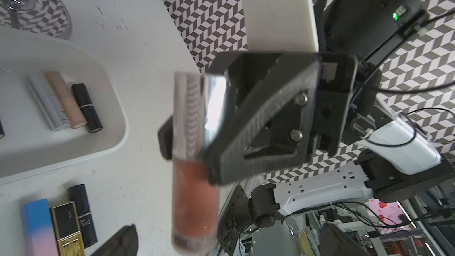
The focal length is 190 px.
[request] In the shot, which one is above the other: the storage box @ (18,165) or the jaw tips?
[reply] In the shot, the storage box @ (18,165) is above the jaw tips.
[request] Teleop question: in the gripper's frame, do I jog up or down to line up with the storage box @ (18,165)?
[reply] Shift down.
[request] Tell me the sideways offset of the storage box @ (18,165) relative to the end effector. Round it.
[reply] Close to 0.25 m left.
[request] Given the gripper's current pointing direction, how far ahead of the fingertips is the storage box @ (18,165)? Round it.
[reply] 0.13 m.
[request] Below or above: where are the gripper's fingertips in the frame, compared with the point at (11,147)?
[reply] In the frame, the gripper's fingertips are below the point at (11,147).
